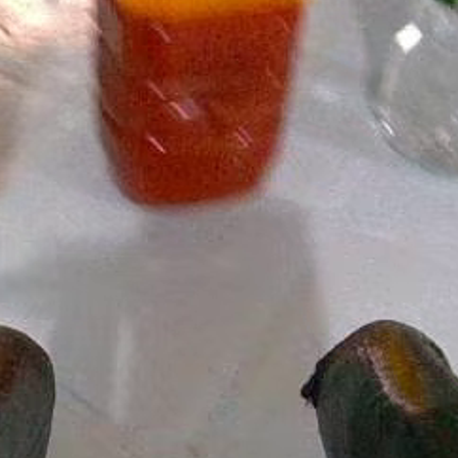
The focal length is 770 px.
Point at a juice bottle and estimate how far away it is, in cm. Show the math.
Position in the image: (203, 42)
Endpoints: (95, 42), (298, 42)
Apparent span = 298 − 95 = 203 px
Actual span ≈ 5.7 cm
Distance = focal length × actual span / apparent span = 770 × 5.7 / 203 = 21.6 cm
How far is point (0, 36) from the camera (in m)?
0.298
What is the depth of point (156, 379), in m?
0.183
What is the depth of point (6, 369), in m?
0.086
